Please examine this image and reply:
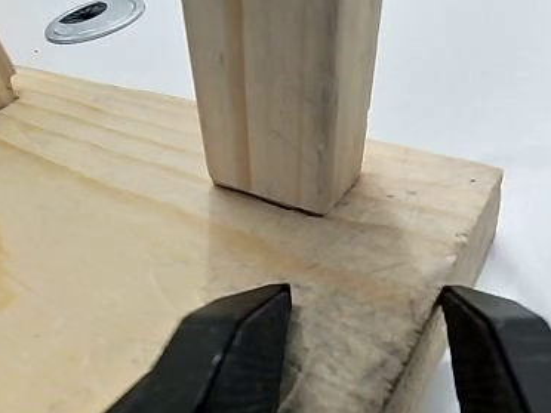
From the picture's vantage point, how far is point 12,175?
0.165 meters

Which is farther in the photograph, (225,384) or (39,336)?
(39,336)

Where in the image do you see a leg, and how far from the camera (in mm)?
[280, 30], 102 mm

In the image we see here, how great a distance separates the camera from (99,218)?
14.1 cm

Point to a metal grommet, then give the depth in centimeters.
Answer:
(94, 18), 32.7 centimeters

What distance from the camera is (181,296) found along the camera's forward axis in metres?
0.114

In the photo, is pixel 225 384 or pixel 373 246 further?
pixel 373 246

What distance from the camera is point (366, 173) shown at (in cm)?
13.0

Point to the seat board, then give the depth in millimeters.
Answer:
(366, 239), 112 millimeters

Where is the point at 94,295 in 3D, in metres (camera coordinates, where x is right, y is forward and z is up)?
(-0.044, 0.120, -0.023)

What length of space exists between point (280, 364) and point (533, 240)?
89 mm

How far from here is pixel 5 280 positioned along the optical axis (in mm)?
129

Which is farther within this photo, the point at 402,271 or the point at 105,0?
the point at 105,0

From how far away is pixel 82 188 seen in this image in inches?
6.01

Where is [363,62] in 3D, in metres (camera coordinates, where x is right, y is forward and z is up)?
(0.021, 0.108, 0.033)

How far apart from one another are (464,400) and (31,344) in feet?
0.318

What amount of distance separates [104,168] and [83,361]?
7.1 cm

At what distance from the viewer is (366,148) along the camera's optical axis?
0.139m

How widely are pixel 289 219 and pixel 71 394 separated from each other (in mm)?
64

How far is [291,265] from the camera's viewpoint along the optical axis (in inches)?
4.42
